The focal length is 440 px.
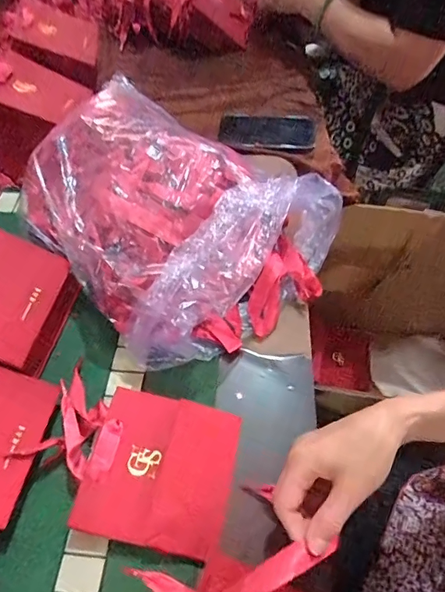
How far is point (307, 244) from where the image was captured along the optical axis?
1.911 feet

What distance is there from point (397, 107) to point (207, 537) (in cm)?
78.6

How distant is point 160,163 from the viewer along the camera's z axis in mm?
505

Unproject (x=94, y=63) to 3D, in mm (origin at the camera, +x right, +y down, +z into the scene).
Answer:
(-235, -428, 812)

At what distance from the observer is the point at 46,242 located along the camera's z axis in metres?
0.557

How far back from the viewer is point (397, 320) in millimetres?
1019

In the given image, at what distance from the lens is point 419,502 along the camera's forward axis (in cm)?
49.1

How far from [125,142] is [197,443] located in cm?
34.6

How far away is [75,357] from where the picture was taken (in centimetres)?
52.2

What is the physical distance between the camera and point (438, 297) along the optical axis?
94.2 cm

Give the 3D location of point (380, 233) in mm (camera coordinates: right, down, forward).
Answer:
(296, -117, 825)

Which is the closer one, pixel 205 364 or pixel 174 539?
pixel 174 539

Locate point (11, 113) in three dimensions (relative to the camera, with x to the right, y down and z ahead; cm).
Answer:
(-30.1, -26.0, 62.7)

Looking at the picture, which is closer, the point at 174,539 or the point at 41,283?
the point at 174,539

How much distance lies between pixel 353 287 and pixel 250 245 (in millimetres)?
555

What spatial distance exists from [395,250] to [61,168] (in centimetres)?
63.0

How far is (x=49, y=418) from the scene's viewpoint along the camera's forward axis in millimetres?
455

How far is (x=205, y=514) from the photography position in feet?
1.380

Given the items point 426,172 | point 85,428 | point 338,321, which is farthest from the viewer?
point 338,321

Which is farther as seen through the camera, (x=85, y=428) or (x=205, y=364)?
(x=205, y=364)

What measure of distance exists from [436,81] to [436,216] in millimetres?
261

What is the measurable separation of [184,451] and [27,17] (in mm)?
779

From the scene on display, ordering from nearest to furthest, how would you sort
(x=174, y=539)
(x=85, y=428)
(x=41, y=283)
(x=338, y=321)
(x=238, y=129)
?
(x=174, y=539), (x=85, y=428), (x=41, y=283), (x=238, y=129), (x=338, y=321)
